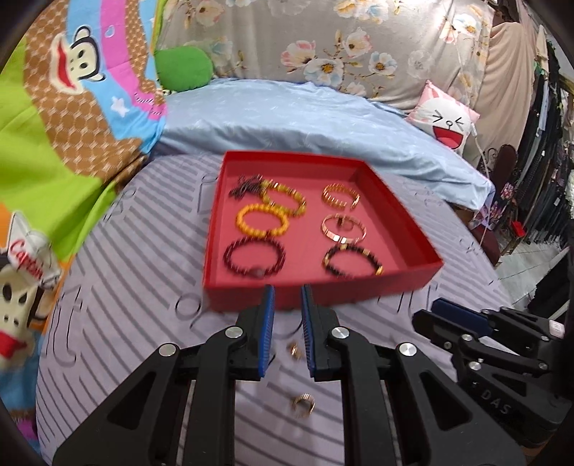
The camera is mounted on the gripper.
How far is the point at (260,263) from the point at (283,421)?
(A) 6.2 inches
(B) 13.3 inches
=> A
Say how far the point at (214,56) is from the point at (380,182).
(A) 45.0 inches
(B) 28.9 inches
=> A
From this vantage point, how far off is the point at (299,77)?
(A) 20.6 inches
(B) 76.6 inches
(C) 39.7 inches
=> C
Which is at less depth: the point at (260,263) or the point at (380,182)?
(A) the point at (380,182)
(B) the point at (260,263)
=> B
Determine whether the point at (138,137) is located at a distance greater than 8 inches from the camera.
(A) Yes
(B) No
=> A
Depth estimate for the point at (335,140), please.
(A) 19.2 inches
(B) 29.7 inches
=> A
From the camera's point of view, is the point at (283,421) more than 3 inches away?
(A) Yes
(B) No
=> A
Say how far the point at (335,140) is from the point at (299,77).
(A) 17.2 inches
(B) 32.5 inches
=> B
